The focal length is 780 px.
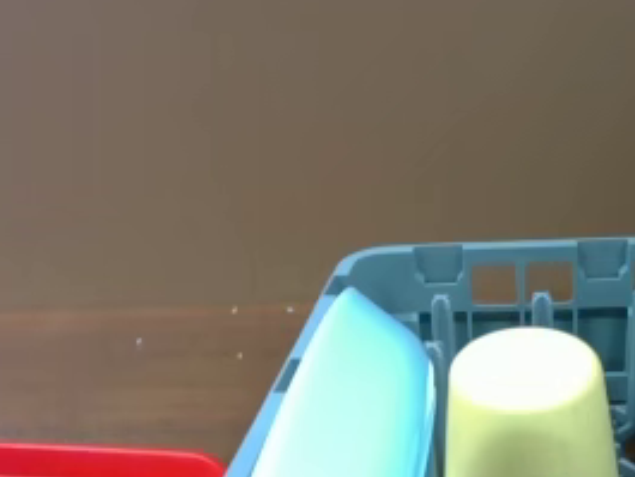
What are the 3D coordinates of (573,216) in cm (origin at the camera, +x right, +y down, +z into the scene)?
(19.7, -1.7, 57.8)

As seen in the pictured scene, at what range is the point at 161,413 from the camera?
1.694 ft

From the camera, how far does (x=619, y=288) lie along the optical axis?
423mm

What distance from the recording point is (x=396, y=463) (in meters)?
0.117

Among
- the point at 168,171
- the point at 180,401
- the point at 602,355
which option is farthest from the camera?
the point at 168,171

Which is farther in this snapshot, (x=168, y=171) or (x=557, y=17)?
(x=168, y=171)

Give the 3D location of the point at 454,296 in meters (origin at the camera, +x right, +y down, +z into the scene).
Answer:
(0.081, 0.034, 0.451)

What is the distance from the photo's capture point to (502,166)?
580 mm

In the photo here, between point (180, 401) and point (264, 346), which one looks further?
point (264, 346)

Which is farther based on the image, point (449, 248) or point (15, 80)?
point (15, 80)

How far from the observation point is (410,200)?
60.7 cm

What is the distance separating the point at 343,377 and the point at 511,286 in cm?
34.0

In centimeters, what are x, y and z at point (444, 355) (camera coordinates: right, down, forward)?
(7.1, 6.5, 42.6)

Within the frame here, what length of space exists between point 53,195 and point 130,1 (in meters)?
0.174

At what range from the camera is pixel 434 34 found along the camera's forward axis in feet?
1.842

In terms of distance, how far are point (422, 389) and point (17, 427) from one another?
1.467 feet

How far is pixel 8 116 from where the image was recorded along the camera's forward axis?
0.669 metres

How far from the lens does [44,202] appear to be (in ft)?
2.265

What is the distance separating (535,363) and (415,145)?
0.336 metres

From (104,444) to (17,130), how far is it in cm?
29.4

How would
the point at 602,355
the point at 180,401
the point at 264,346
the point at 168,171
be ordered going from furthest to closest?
the point at 168,171
the point at 264,346
the point at 180,401
the point at 602,355

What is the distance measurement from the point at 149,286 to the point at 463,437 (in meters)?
0.460

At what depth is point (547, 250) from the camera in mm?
431
